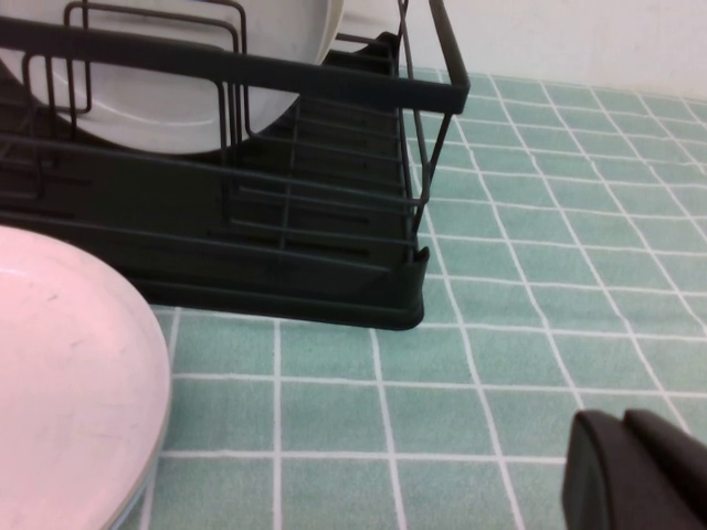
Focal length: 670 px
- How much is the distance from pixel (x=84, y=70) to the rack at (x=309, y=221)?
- About 14.9cm apart.
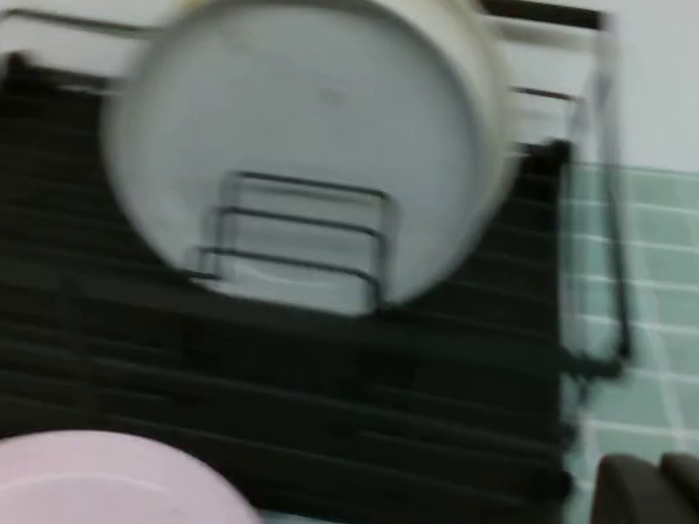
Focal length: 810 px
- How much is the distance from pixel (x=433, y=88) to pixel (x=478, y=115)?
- About 2.6cm apart.
